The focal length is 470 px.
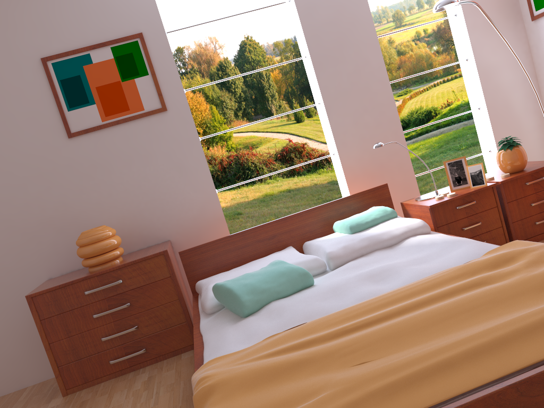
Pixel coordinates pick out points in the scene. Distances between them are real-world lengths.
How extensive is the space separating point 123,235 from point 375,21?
3.75 metres

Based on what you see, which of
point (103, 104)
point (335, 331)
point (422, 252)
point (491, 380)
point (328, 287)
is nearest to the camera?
point (491, 380)

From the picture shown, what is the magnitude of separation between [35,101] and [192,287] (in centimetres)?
152

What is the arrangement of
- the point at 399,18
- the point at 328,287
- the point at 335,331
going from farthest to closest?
the point at 399,18
the point at 328,287
the point at 335,331

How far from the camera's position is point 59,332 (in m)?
2.67

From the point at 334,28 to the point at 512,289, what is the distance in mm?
2319

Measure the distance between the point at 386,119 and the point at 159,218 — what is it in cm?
173

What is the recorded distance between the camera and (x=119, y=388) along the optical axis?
101 inches

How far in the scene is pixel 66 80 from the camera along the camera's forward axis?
2.97 m

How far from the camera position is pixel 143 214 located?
10.2 feet

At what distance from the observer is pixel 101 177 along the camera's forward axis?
3.04 meters

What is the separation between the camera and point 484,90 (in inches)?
137

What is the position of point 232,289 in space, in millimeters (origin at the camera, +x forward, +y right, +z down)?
(2180, -183, 395)

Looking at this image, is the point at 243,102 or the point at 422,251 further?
the point at 243,102

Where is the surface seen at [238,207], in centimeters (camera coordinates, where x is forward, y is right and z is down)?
(530, -38, 4)

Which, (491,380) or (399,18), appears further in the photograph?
(399,18)

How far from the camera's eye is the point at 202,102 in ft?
16.9

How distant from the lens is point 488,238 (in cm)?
278

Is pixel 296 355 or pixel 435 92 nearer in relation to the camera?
pixel 296 355

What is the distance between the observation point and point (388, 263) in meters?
2.25

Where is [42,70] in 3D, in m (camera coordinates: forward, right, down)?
(2.95, -1.44, -0.83)

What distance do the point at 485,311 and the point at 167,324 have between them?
73.7 inches

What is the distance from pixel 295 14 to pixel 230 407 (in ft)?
8.88
